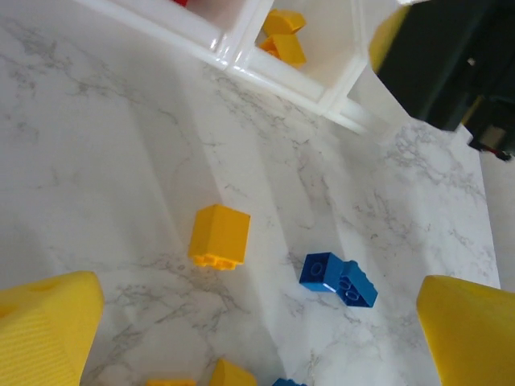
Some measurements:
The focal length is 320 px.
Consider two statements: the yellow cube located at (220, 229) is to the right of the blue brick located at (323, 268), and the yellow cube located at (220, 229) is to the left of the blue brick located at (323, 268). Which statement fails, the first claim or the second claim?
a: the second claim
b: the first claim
b
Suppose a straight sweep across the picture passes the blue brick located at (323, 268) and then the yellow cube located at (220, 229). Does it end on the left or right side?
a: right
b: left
b
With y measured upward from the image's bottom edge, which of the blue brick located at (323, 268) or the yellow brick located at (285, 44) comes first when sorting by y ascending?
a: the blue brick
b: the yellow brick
a
